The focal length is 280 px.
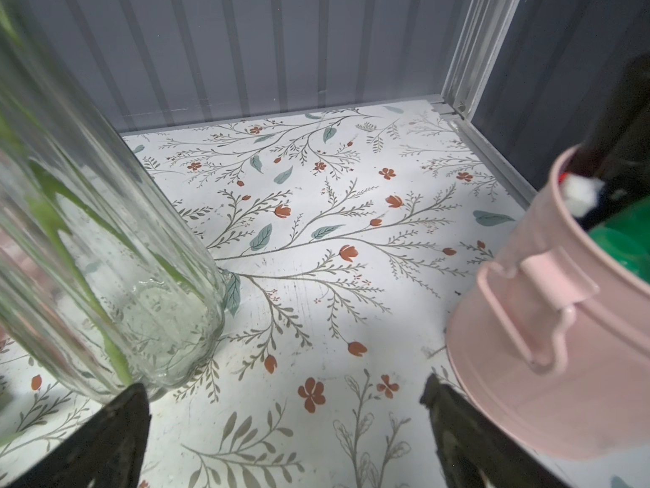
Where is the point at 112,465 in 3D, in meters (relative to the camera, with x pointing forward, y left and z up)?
(0.073, 0.059, -0.057)

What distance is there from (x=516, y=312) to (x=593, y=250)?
0.044 m

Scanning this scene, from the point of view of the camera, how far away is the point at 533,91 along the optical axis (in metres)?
0.335

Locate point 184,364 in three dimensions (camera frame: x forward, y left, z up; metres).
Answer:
(0.153, 0.080, -0.063)

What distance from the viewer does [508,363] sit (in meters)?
0.146

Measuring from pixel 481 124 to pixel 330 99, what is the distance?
0.211m

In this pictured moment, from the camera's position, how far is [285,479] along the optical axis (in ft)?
0.482

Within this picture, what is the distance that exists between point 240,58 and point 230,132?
0.084 meters

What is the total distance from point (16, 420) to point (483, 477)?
0.242 metres

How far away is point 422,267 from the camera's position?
23.2cm

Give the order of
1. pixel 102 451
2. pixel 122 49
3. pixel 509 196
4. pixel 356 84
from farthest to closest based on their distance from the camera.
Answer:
pixel 356 84
pixel 122 49
pixel 509 196
pixel 102 451

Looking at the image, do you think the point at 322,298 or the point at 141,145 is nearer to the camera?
the point at 322,298

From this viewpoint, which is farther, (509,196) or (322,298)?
(509,196)

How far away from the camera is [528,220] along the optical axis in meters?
0.128

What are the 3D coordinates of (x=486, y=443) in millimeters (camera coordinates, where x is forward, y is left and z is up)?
(73, -38, -44)

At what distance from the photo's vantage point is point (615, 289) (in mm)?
99

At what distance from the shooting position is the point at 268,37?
33.2 centimetres

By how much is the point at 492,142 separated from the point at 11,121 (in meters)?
0.465

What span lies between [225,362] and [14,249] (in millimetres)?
124

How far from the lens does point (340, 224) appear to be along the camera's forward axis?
0.258 m

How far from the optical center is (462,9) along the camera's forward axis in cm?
36.6

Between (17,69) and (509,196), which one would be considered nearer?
(17,69)

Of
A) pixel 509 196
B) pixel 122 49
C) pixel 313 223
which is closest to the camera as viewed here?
pixel 313 223
